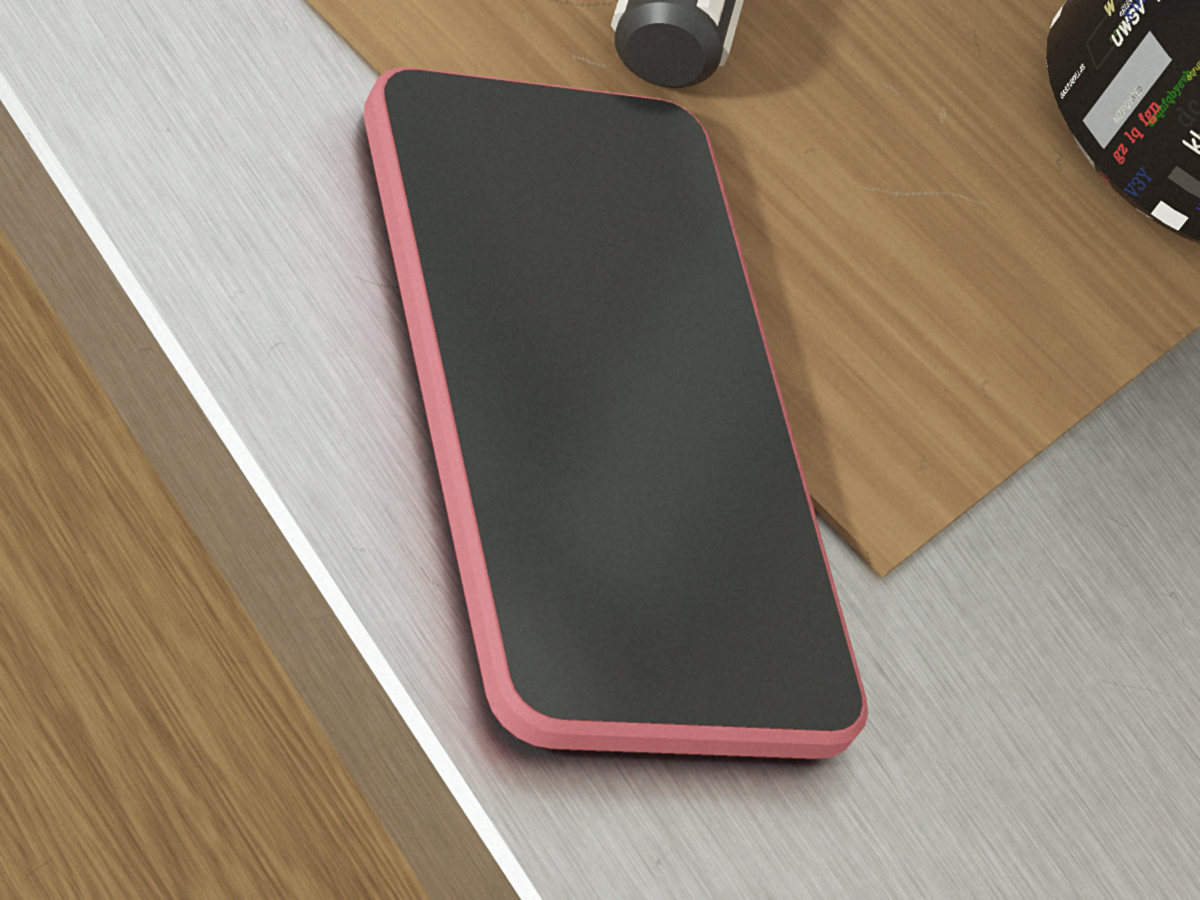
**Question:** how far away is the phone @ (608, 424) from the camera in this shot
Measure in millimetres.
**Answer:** 693

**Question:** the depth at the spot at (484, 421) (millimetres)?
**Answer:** 681

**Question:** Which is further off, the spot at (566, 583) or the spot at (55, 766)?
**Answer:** spot at (55, 766)

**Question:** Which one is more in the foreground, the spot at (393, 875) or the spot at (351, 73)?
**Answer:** spot at (351, 73)

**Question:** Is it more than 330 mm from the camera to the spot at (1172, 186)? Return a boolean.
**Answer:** true

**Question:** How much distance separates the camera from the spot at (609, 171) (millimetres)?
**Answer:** 735

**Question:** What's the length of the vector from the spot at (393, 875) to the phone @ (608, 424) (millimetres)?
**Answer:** 1091

